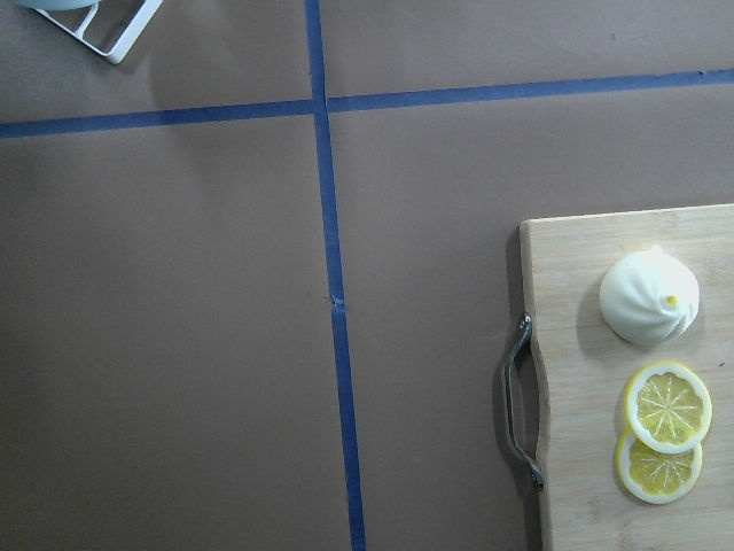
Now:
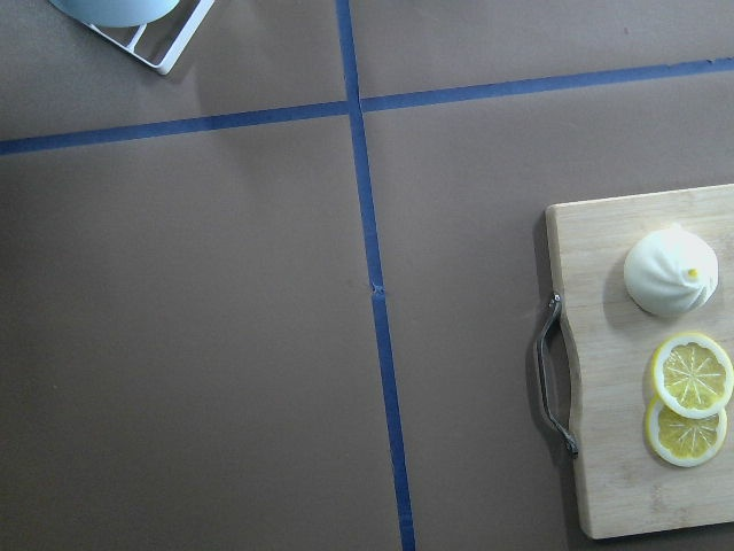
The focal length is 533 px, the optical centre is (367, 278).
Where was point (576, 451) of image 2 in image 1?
[541, 483]
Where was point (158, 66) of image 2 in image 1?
[108, 54]
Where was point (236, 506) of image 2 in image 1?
[178, 529]
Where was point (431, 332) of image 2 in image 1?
[394, 350]
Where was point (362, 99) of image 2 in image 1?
[329, 98]
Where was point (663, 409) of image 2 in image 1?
[635, 442]
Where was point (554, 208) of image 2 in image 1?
[528, 223]
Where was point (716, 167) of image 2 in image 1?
[702, 185]
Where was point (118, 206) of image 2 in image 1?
[62, 203]
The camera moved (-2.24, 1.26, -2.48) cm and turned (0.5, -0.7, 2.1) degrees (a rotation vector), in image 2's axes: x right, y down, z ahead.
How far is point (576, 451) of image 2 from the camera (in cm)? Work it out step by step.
Match in image 1: (541, 483)
Lens distortion: small
With the camera's turn undone = (541, 483) rotated by (-0.5, 0.7, -2.1) degrees = (556, 483)
Parallax in y = 483 - 451 = 32 px
Pixels from centre = 483 - 278 = 205 px
Depth = (focal length × move down - pixels from centre × move ahead) / parallax = (533 × 1.26 - 205 × (-2.48)) / 32 = (671.58 - (-508.4)) / 32 = 1179.98 / 32 = 36.9 cm
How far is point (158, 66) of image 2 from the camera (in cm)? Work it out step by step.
Match in image 1: (108, 54)
Lens distortion: small
With the camera's turn undone = (108, 54) rotated by (-0.5, 0.7, -2.1) degrees = (109, 70)
Parallax in x = 109 - 158 = -49 px
Pixels from centre = 109 - 367 = -258 px
Depth = (focal length × move right - pixels from centre × move ahead) / parallax = (533 × (-2.24) - (-258) × (-2.48)) / (-49) = (-1193.92 - 639.84) / (-49) = -1833.76 / (-49) = 37.4 cm
